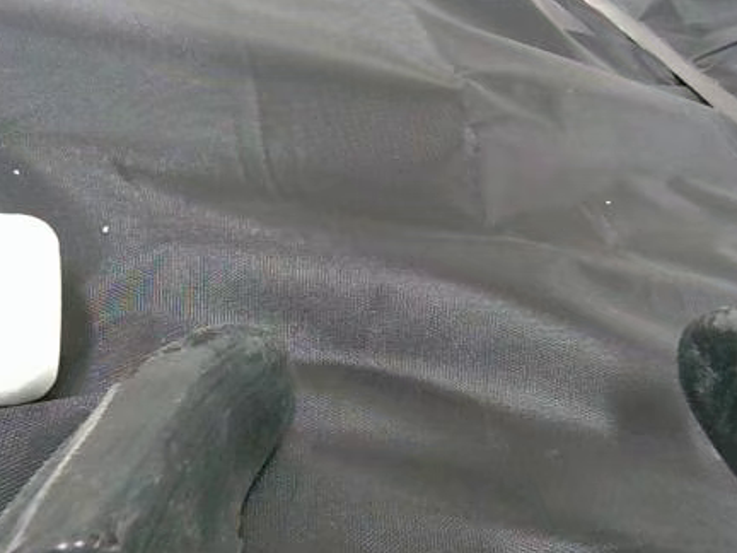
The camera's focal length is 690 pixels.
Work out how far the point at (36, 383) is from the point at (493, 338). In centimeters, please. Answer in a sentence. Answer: The straight-line distance between the point at (36, 383) and the point at (493, 338) is 7.7 centimeters.
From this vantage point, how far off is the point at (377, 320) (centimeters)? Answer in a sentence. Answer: In camera coordinates, the point at (377, 320) has a depth of 12.8 centimeters.
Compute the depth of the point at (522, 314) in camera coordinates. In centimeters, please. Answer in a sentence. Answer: The point at (522, 314) appears at a camera distance of 13.4 centimeters.
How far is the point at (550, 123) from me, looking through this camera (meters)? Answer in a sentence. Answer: Measured from the camera, the point at (550, 123) is 0.205 meters away.
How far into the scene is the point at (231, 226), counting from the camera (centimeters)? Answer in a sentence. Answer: The point at (231, 226) sits 13.8 centimeters from the camera.
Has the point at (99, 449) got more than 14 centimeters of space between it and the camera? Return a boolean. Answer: false
